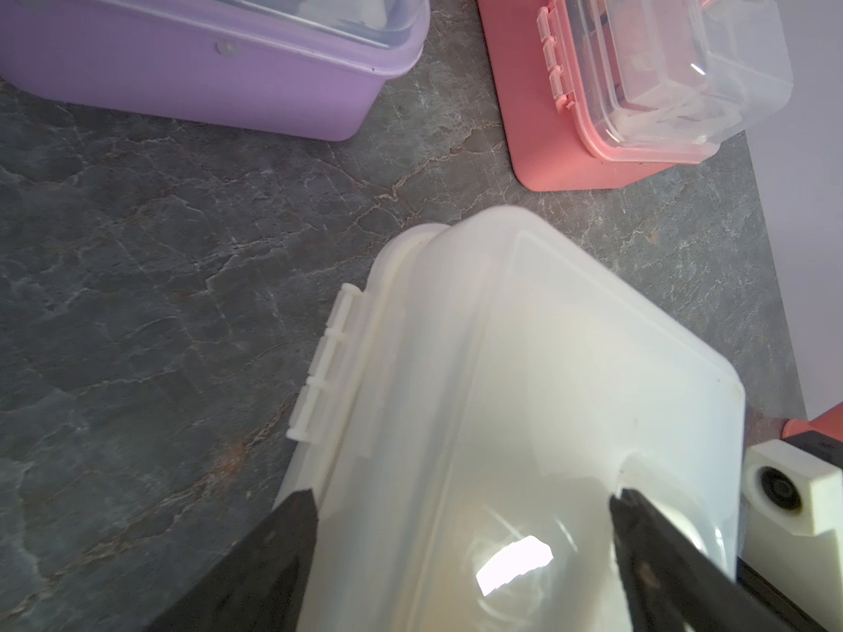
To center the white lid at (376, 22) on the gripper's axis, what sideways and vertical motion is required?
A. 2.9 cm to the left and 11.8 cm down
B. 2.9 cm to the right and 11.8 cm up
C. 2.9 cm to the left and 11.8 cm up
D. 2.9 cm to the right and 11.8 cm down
C

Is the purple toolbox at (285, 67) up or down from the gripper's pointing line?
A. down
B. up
B

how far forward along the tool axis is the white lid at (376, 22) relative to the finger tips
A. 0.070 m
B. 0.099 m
B

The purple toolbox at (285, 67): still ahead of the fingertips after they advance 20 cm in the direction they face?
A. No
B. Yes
A

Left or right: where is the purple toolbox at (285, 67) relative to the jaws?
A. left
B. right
A

